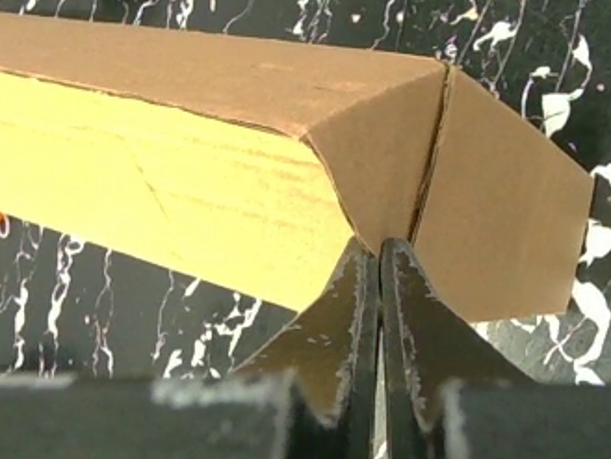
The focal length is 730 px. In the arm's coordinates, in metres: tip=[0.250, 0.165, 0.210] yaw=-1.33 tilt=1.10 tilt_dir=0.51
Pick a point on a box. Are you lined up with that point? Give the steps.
Box: pixel (221, 158)
Spot straight below the gripper: (475, 257)
Offset right in the image ≈ -0.052 m
Offset up in the image ≈ 0.025 m
Image right, in the arm's axes = (cos(yaw), sin(yaw)) = (cos(-1.33), sin(-1.33)) = (0.238, -0.971)
Image up, in the arm's axes = (-sin(yaw), cos(yaw)) = (0.971, 0.238)
Move = offset right × image right + offset up × image up = -0.052 × (0.238, -0.971) + 0.025 × (0.971, 0.238) = (0.012, 0.056) m
New position = tip + move = (0.250, 0.165) + (0.012, 0.056) = (0.262, 0.221) m
Distance to move = √(0.012² + 0.056²) = 0.057 m
Lined up (within 0.02 m)? 0.057 ≥ 0.02, so no
